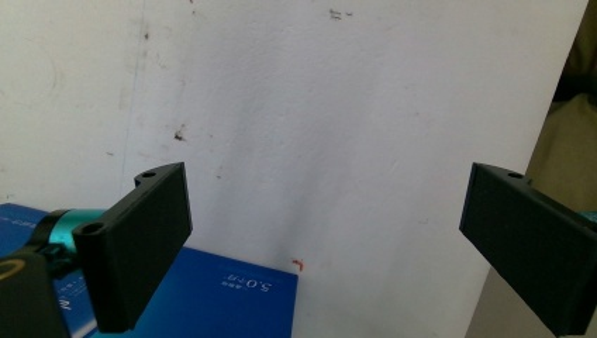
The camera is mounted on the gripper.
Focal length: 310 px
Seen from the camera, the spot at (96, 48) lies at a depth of 0.226 m.
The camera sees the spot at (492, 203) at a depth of 0.089 m.
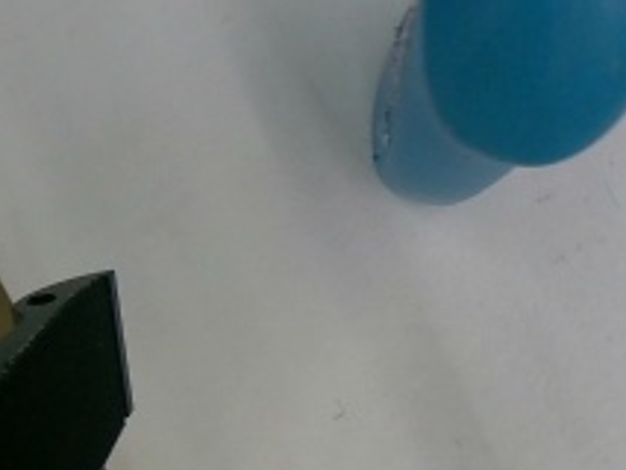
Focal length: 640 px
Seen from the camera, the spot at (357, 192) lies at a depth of 0.278 m.
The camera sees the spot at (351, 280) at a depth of 0.277 m.
